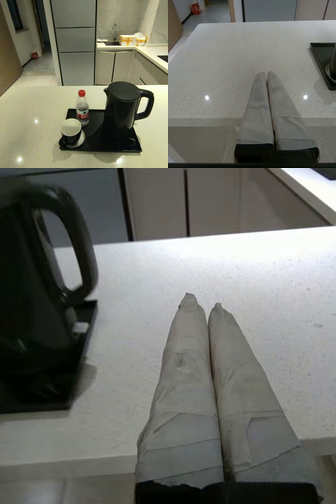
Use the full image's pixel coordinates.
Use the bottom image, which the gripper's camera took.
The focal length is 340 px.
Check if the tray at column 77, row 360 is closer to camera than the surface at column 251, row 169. yes
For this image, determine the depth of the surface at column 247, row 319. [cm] 54.0
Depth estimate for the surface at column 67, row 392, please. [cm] 42.9
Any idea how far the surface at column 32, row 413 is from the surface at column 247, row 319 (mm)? 342
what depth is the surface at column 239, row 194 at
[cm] 183.1
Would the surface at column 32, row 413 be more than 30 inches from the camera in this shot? no
